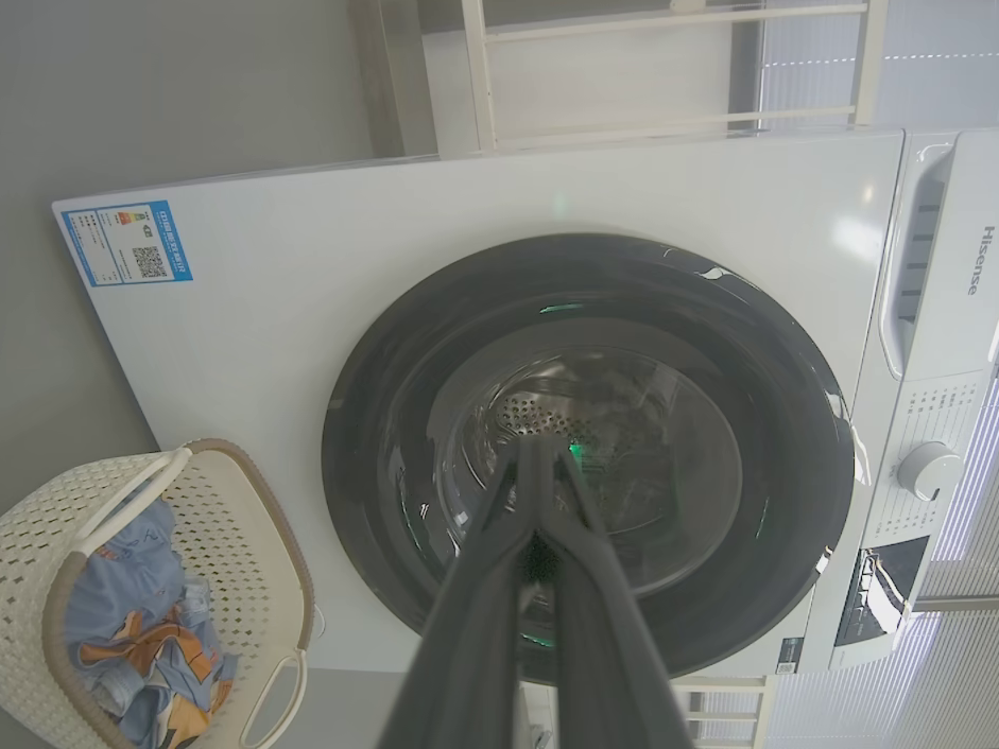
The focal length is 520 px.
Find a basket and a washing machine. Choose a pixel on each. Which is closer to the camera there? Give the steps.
Basket: pixel (4, 588), depth: about 32.6 cm
Washing machine: pixel (712, 305), depth: about 40.4 cm
Comparison: 32.6 < 40.4
Answer: basket
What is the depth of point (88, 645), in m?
0.42
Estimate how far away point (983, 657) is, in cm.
182.9
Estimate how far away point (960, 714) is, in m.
1.95
